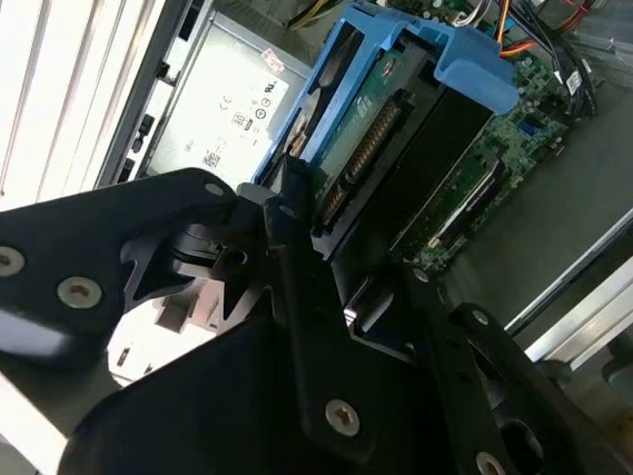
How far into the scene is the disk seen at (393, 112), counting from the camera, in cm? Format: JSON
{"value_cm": 11.4}
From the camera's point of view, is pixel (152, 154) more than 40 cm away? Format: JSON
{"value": false}
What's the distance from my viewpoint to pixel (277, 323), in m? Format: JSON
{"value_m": 0.083}
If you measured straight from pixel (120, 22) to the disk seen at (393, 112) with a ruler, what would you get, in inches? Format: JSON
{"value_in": 15.0}
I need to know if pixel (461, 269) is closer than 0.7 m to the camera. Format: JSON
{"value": true}
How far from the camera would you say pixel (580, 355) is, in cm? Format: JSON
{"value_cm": 63.7}
